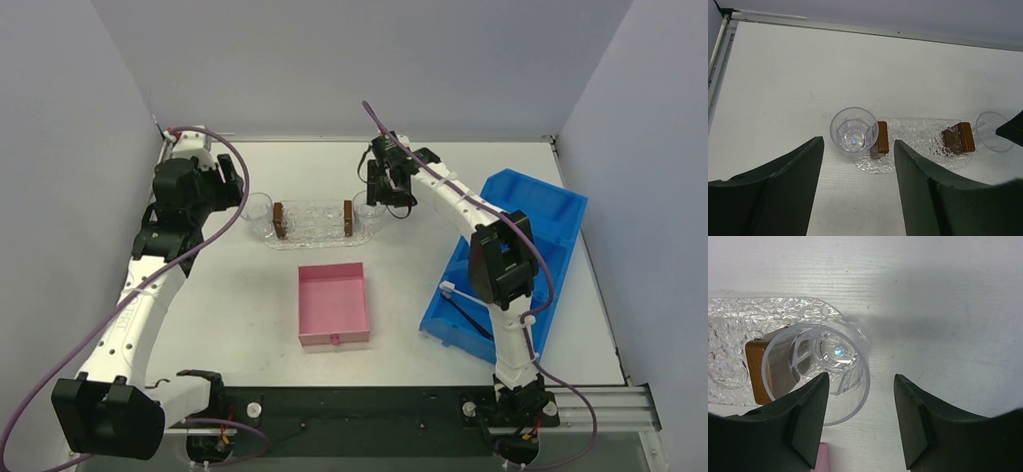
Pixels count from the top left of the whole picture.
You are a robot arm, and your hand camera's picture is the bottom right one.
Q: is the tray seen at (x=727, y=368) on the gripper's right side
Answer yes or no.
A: no
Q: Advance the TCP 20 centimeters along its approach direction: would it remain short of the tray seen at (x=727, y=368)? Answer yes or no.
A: no
